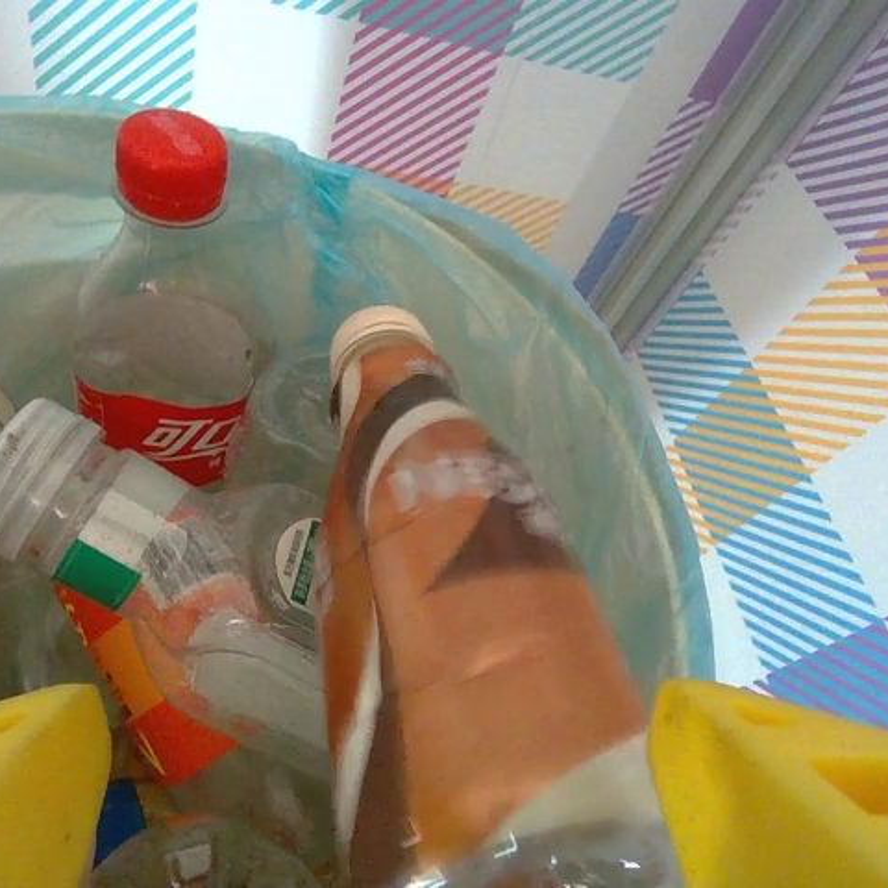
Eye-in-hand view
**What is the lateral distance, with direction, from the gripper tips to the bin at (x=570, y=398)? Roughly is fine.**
Should be 6 centimetres to the right.

